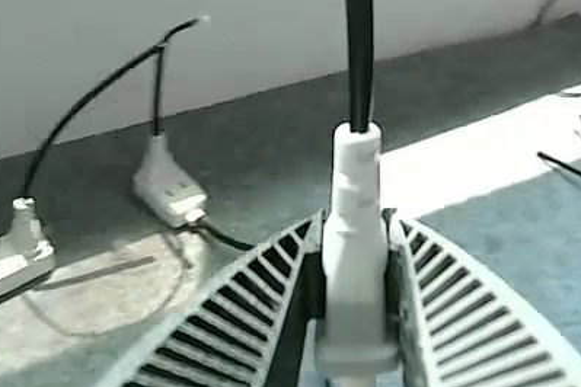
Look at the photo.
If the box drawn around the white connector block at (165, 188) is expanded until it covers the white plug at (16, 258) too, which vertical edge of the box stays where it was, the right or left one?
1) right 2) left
1
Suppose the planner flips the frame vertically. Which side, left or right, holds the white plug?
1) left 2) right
1
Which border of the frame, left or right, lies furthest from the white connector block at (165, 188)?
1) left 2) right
2
